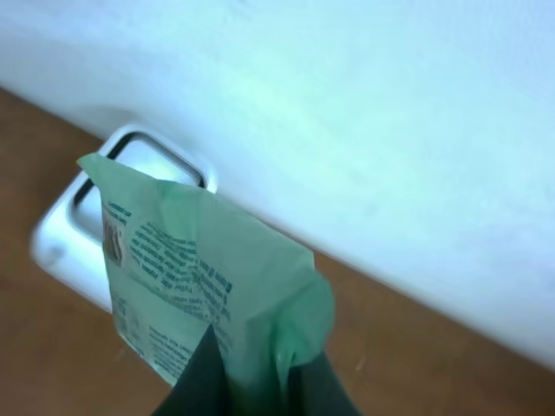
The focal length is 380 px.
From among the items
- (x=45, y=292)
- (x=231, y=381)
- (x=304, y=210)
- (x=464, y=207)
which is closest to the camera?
(x=231, y=381)

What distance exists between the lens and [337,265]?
1.395ft

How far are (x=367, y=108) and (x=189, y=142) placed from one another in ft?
0.51

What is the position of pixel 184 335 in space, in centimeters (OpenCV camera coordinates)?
(-2.5, 3.5, 10.1)

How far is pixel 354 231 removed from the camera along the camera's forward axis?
0.39 metres

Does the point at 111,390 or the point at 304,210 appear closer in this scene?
the point at 111,390

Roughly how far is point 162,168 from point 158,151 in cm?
1.3

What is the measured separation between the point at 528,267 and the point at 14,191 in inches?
18.48

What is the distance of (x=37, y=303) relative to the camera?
10.82 inches

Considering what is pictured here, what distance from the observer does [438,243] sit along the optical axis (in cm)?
37.1

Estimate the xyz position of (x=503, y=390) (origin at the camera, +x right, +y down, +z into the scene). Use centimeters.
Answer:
(27.2, 22.0, 46.6)

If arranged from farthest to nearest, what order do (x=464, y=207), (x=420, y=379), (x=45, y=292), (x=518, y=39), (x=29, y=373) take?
1. (x=420, y=379)
2. (x=464, y=207)
3. (x=45, y=292)
4. (x=29, y=373)
5. (x=518, y=39)

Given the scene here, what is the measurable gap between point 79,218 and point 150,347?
171 millimetres

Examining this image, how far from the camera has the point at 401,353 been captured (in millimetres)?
417

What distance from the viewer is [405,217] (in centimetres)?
35.2

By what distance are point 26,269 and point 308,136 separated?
245 mm

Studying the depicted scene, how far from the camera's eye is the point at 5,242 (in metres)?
0.28

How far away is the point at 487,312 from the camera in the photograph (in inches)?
17.89

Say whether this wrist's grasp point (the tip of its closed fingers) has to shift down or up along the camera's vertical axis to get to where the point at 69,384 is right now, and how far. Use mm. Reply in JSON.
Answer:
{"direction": "down", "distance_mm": 95}

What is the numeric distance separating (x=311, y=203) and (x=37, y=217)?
24.2cm

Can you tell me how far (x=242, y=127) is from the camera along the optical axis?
0.31 meters

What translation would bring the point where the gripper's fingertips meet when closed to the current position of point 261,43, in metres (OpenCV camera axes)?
(-0.004, -0.143, 0.150)

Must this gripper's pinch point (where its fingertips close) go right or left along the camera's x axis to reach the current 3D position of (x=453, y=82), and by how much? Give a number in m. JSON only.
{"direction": "right", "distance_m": 0.116}

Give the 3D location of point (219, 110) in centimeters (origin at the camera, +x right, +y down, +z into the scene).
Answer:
(-4.7, -7.8, 29.9)

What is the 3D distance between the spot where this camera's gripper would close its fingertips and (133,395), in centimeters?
24.1

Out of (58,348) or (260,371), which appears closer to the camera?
(260,371)
